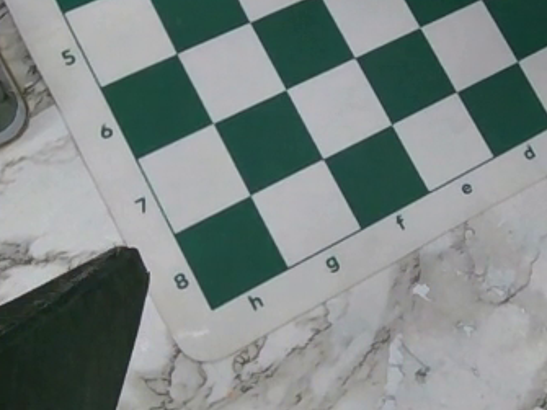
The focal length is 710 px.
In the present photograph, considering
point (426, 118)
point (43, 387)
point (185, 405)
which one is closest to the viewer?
point (43, 387)

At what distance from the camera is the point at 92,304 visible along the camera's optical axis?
128mm

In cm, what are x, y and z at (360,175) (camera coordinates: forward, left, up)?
(32.7, -4.1, 1.4)

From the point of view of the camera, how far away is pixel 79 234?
0.319 meters

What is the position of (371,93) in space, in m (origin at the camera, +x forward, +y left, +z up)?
(0.334, -0.047, 0.053)

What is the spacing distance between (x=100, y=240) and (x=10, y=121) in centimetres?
6.2

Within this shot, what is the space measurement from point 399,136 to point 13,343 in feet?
0.825

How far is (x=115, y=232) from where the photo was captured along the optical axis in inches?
12.60

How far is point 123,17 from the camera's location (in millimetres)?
336

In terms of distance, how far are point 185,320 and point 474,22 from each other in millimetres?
199

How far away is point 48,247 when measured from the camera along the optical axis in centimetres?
31.8

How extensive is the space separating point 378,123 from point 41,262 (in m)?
0.159

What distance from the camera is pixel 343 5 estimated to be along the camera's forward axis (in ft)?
1.117

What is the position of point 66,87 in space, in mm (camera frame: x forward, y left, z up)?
(330, 90, 53)

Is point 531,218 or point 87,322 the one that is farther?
point 531,218

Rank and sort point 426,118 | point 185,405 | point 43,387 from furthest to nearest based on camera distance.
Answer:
point 426,118 → point 185,405 → point 43,387

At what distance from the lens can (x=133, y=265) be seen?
0.149m

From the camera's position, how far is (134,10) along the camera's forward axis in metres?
0.336

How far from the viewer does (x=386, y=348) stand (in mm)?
315

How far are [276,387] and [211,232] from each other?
0.239 feet

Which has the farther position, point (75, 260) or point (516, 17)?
point (516, 17)

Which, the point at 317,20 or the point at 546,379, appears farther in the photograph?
the point at 317,20

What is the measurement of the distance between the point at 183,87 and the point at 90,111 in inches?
1.64
